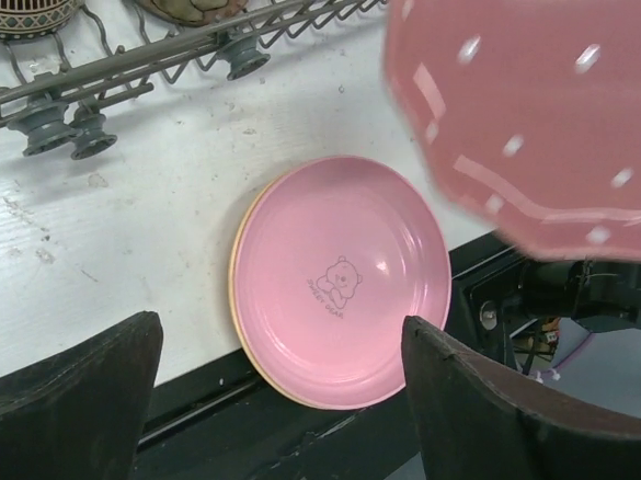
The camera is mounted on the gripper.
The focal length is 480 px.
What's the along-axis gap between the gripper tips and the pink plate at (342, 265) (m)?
Something like 0.18m.
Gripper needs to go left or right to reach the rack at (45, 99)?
From what I can see, left.
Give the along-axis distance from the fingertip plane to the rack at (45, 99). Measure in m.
It's 0.12m.
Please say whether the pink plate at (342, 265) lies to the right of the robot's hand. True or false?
True.
